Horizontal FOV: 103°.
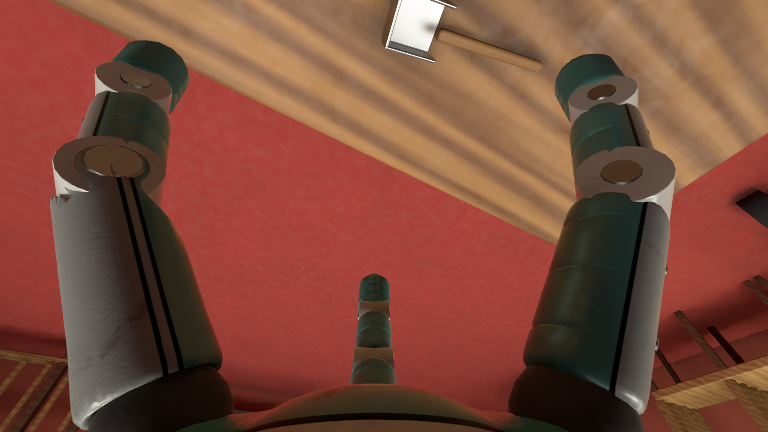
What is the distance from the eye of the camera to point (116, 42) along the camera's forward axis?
40.39 inches

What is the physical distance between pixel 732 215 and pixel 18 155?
3.452m

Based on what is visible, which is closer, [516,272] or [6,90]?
[6,90]

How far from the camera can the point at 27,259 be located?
1.743m

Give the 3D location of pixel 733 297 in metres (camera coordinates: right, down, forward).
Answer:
(2.535, 0.591, 2.232)

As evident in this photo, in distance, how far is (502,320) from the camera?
2367 millimetres

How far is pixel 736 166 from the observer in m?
1.441

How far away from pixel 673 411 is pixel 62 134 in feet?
13.188

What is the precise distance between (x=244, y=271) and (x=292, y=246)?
1.306 feet

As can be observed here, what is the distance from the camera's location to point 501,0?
32.6 centimetres

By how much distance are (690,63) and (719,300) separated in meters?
2.922

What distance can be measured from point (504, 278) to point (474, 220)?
60.6 cm

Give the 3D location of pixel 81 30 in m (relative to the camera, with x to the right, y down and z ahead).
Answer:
(-0.983, -0.603, 1.000)

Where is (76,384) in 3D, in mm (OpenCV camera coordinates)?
(-44, 24, 44)

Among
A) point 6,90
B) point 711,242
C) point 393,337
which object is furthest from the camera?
point 393,337

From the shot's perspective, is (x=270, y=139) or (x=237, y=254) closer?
(x=270, y=139)

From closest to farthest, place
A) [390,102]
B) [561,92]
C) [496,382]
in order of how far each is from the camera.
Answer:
[561,92], [390,102], [496,382]

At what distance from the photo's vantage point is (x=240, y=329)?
2349 mm

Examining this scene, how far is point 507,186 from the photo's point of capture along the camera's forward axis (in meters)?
0.495

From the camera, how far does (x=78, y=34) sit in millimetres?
1007

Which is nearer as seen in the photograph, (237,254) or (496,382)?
(237,254)

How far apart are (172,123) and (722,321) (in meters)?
3.970

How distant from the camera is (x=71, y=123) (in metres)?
1.211
